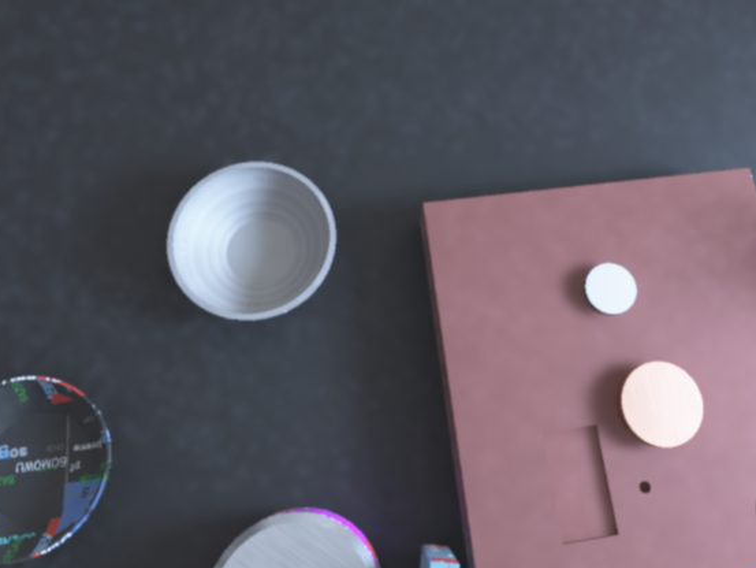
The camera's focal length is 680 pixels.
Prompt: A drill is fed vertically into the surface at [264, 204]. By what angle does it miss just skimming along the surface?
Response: Roughly 55°

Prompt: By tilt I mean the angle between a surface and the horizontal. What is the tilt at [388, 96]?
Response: Roughly 0°

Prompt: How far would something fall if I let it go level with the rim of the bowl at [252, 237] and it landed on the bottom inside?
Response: Roughly 1.1 in

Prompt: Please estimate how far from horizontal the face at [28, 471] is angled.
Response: Roughly 0°

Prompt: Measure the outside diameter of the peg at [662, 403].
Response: Roughly 1.7 in

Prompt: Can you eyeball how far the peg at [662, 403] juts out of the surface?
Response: Roughly 0.4 in

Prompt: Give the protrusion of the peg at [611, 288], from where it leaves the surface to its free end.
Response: Roughly 0.3 in

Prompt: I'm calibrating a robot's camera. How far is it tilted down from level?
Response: Roughly 76°

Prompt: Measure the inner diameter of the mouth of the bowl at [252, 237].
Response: Roughly 3.4 in

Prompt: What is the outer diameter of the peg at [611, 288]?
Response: Roughly 1.1 in

